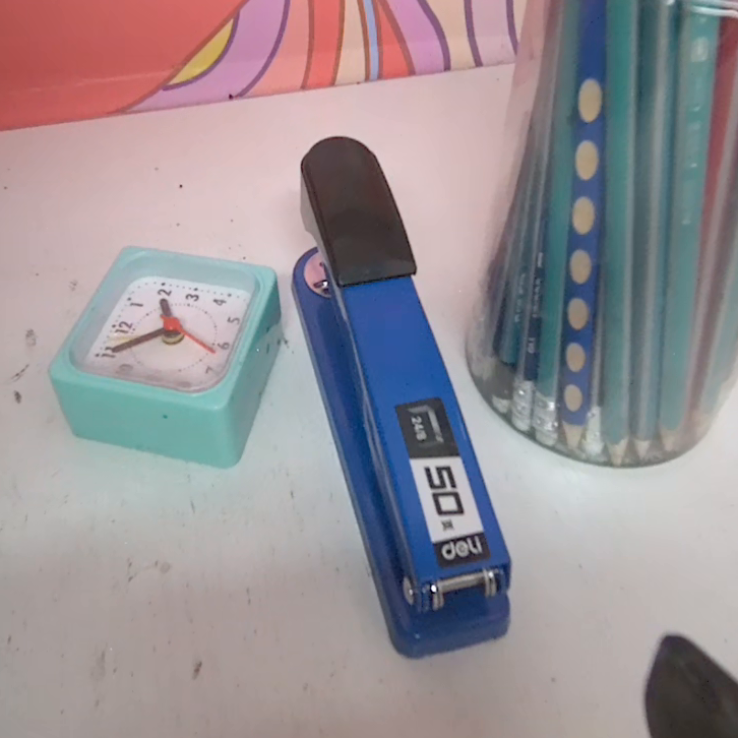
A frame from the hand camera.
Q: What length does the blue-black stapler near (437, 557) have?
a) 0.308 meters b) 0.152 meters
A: b
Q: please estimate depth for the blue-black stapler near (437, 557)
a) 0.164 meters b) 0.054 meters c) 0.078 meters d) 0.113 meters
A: a
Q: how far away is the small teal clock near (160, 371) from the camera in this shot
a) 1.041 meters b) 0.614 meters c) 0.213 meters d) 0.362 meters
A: c
